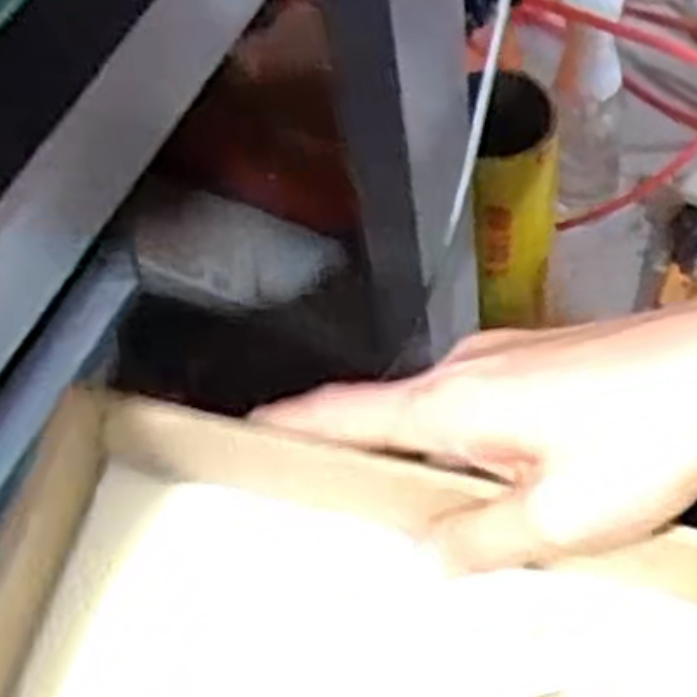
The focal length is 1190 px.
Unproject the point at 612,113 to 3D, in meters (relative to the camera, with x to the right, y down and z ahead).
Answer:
(0.241, -0.214, 1.062)

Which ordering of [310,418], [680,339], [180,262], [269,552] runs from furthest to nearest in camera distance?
[180,262], [269,552], [310,418], [680,339]

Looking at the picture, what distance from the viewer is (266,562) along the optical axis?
0.394 meters

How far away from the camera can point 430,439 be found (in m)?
0.338

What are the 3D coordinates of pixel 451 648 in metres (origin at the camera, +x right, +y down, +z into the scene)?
(0.034, 0.097, 0.397)

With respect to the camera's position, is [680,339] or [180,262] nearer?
[680,339]

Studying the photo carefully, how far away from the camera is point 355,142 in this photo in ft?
2.716

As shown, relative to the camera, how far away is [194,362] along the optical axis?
0.967m

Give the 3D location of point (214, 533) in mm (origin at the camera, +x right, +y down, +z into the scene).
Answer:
(-42, 58, 391)

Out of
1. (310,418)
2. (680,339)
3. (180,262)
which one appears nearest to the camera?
(680,339)

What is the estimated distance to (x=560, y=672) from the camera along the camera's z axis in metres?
0.395

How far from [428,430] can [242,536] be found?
8.7 cm

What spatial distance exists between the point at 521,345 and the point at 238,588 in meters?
0.126

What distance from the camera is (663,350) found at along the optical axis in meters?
0.315

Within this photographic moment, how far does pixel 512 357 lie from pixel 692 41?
941 millimetres

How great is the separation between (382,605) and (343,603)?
0.013 metres

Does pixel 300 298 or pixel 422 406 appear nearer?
pixel 422 406

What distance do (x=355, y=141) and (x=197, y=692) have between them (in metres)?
0.510

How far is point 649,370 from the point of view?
313 millimetres

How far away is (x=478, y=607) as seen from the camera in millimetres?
400

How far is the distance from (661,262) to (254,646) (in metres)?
0.755

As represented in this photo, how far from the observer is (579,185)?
109.2 cm

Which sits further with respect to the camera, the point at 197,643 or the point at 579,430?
the point at 197,643
